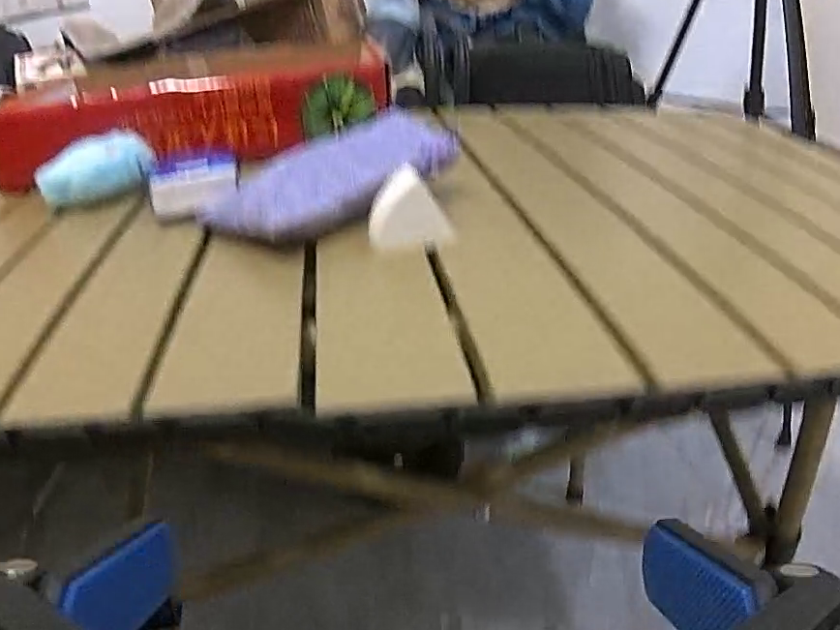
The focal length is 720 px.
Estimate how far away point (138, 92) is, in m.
0.490
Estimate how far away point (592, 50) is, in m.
0.899
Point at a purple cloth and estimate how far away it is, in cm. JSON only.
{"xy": [328, 184], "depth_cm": 37.0}
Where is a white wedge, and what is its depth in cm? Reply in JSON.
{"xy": [406, 224], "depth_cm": 34.5}
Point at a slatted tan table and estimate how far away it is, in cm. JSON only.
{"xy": [391, 315], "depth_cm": 28.9}
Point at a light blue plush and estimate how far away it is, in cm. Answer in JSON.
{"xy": [95, 168], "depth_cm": 44.0}
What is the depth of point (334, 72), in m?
0.501
